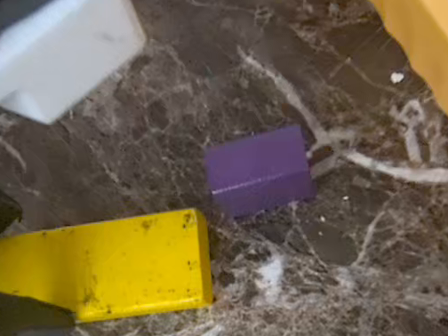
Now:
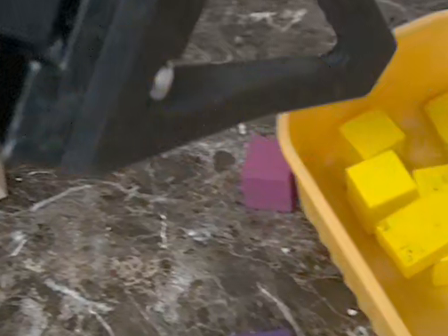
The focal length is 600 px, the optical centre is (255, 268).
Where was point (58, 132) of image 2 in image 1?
moved
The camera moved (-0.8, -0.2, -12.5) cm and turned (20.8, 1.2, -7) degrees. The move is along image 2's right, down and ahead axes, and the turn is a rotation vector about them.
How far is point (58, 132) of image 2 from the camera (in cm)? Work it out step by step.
Same point in image 1: it moved, so can't triangulate
Estimated depth: about 10.2 cm
